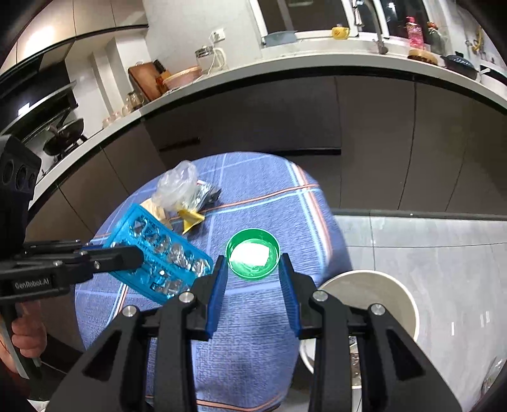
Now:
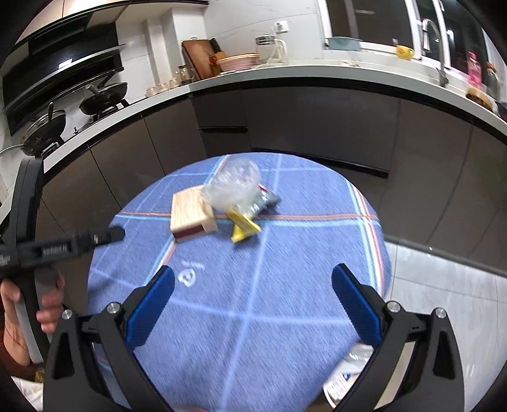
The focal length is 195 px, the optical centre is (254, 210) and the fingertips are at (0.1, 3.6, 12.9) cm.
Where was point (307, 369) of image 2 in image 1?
[266, 335]
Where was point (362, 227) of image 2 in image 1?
[301, 196]
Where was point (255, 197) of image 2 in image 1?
[197, 192]
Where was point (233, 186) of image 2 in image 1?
[173, 186]
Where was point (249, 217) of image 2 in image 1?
[194, 211]
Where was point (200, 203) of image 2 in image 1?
[154, 210]
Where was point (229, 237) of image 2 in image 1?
[181, 233]
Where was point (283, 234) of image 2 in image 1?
[228, 220]
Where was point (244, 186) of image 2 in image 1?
[182, 183]
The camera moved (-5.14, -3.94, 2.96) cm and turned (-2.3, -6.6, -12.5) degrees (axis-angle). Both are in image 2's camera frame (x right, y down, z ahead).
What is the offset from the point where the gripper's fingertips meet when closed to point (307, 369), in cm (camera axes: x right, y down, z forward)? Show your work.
Match in image 1: (266, 335)
Lens distortion: too large to triangulate
Estimated depth ≈ 14.2 cm
Right of the camera ≈ 5.3 cm
Down from the camera ≈ 16.0 cm
Offset = (right, down, depth) - fingertips = (5.3, 16.0, 14.2) - (0.1, 3.6, 12.9) = (5.2, 12.4, 1.3) cm
Between the fingers? no
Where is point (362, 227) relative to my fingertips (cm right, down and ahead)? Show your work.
Match in image 1: (301, 196)
Lens distortion: too large to triangulate
Estimated depth ≈ 26.8 cm
Right of the camera ≈ 16.7 cm
Down from the camera ≈ 2.6 cm
Offset = (right, down, depth) - fingertips = (16.7, 2.6, 26.8) - (0.1, 3.6, 12.9) = (16.6, -1.0, 13.9) cm
Between the fingers? no
